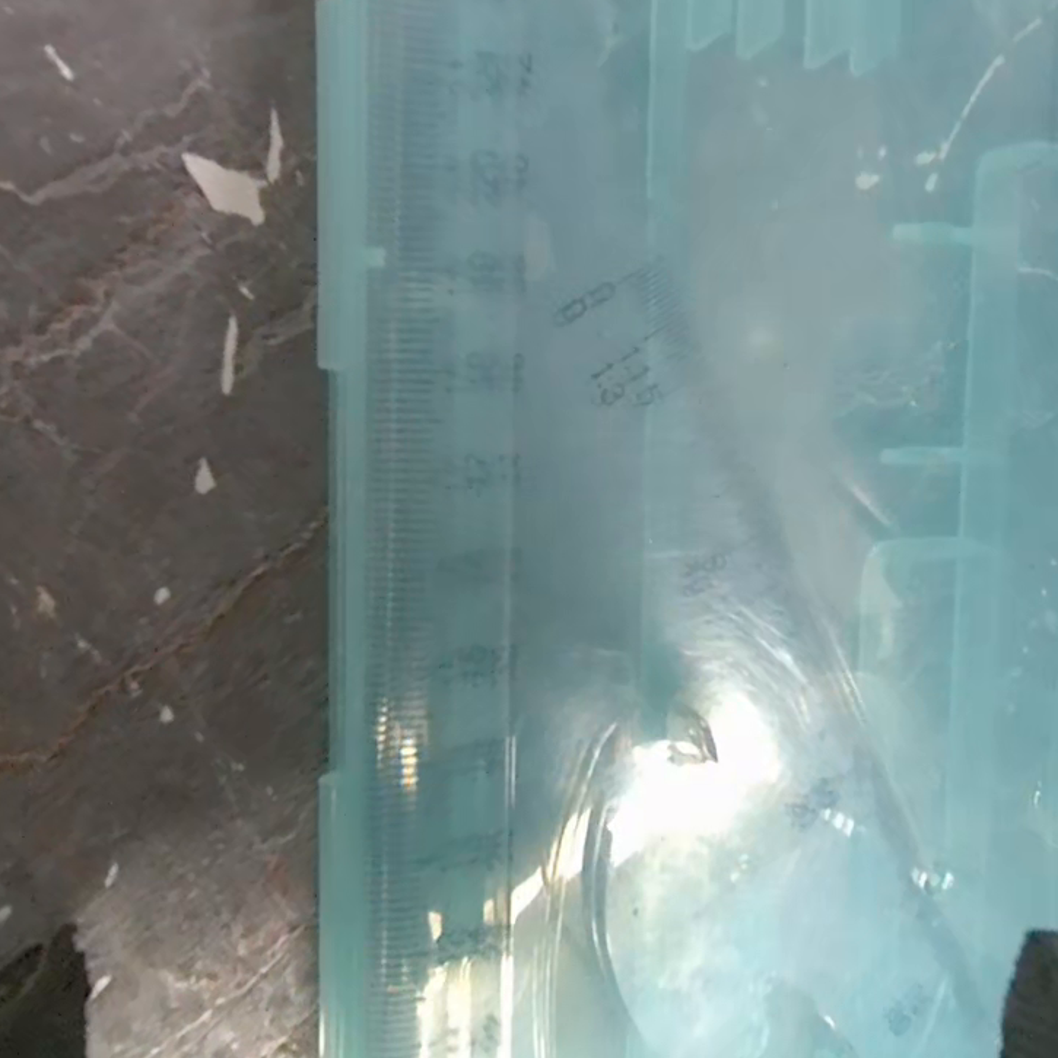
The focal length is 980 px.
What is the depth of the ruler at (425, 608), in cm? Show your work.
Physical size ≈ 1.8 cm
Edge pixels: (366, 607), (513, 611)
Size in pixels = sqrt((513 - 366)^2 + (611 - 607)^2) = 147 px
Depth = focal length * physical size / size in pixels = 980 * 1.8 / 147 = 12.0 cm
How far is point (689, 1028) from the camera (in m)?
0.134
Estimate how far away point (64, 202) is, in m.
0.100
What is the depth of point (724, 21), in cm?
12.5
